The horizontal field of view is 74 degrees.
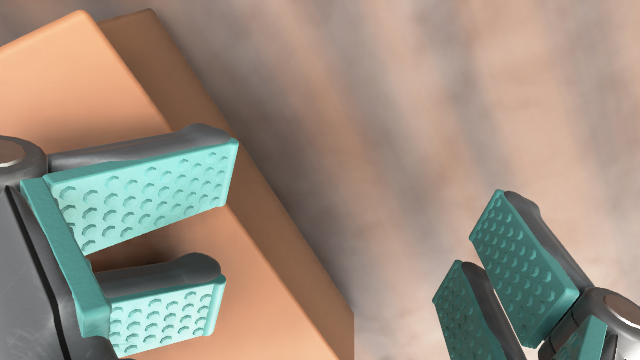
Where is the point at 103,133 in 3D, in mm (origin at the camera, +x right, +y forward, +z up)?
(-55, 108, 12)

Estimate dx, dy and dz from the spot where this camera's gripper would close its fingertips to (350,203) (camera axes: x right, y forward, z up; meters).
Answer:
(0.013, 0.065, 0.002)

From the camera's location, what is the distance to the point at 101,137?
10.7cm

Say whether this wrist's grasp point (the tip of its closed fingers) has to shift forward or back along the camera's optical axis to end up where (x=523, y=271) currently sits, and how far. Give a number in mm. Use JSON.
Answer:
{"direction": "back", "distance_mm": 25}

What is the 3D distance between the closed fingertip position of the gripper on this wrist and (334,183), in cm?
6.2

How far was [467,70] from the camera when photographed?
0.552ft

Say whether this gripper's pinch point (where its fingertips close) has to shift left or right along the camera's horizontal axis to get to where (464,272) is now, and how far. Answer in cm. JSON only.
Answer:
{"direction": "right", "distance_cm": 4.7}

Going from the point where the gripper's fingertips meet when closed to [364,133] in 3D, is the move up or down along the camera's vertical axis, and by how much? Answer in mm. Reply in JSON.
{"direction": "up", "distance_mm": 33}

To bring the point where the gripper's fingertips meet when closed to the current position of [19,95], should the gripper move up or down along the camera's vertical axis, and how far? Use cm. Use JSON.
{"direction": "up", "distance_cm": 3.2}

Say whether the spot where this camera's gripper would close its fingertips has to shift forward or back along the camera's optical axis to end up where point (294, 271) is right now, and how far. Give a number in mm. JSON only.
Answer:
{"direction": "forward", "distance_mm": 49}

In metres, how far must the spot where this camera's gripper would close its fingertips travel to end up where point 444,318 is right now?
0.054

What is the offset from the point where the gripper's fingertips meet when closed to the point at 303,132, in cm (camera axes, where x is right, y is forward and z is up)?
(-0.9, 5.0, 3.4)

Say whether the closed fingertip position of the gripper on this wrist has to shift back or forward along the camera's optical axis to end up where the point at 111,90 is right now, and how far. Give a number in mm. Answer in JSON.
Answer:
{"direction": "back", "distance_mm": 28}

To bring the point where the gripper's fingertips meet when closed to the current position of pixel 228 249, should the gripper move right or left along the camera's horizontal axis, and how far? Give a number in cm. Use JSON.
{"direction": "left", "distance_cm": 2.9}

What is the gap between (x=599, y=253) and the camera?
20.5 centimetres

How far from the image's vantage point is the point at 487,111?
0.576ft

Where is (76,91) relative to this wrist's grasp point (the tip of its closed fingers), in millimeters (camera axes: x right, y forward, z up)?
(-61, -32, 35)

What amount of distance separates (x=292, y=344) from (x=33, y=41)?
11.5 centimetres

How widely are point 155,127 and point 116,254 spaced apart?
0.115 ft
